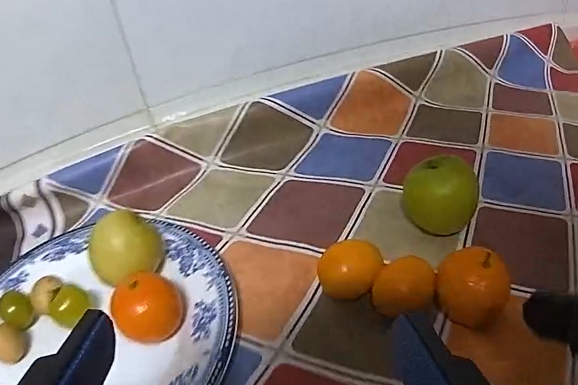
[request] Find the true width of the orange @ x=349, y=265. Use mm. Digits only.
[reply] 34
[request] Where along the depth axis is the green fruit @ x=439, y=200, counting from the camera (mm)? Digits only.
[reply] 225
